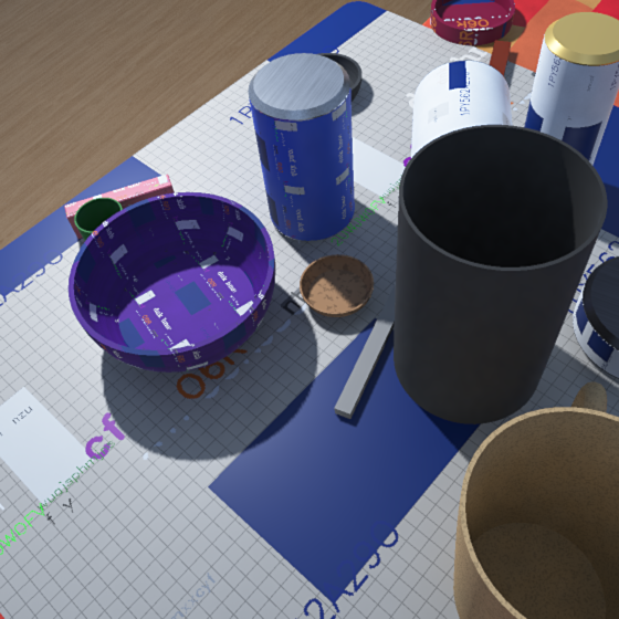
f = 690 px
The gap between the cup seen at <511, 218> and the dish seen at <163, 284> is 8.0 cm.
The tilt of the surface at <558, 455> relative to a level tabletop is 86 deg.
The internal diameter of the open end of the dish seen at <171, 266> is 12.8 cm.
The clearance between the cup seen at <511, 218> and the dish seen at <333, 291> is 2.8 cm.
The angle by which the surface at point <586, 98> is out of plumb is 0 deg.
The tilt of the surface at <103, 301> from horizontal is 61 deg.
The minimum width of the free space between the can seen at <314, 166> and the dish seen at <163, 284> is 2.6 cm.
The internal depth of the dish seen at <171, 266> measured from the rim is 4.5 cm.
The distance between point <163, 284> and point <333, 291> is 12.3 cm.
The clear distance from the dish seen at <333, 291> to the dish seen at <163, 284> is 2.1 cm.
